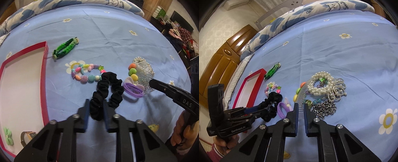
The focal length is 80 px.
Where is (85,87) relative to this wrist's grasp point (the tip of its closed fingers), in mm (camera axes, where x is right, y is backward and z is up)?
(-20, -13, 26)

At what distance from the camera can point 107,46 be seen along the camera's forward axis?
205 mm

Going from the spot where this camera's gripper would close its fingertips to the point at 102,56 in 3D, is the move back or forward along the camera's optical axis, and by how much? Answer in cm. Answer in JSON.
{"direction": "forward", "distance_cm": 5.3}

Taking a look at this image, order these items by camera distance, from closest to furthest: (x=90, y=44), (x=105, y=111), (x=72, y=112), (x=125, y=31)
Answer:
(x=105, y=111) < (x=72, y=112) < (x=90, y=44) < (x=125, y=31)

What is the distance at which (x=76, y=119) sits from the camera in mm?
73

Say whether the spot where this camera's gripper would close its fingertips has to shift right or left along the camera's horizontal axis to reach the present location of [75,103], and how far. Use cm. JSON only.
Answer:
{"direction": "left", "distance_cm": 3.5}

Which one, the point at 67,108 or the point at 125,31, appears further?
the point at 125,31

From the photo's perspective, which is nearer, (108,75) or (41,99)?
(41,99)

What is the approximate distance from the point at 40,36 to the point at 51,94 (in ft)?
0.805

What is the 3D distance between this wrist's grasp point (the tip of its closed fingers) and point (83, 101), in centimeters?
2.2

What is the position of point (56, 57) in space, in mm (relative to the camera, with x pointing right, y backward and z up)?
(-93, -159, 58)

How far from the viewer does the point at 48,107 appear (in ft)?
0.375

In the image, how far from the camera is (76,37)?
19.1cm

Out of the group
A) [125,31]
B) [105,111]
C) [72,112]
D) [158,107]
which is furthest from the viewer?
[125,31]

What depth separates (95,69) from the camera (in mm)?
164

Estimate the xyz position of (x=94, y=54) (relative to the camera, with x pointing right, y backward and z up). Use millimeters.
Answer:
(-4, -184, 69)

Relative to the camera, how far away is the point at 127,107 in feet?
0.446

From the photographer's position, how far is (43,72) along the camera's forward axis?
0.131 meters

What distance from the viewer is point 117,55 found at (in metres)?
0.196

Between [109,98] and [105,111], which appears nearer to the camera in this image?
[105,111]

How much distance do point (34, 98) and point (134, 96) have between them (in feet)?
0.660

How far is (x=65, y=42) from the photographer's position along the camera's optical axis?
0.617 feet

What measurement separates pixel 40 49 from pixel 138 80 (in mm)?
279

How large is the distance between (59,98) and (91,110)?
0.062 metres

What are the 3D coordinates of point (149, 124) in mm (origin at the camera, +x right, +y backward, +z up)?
(118, -120, -94)

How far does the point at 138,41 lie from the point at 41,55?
1.184 ft

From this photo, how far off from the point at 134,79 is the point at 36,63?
0.807ft
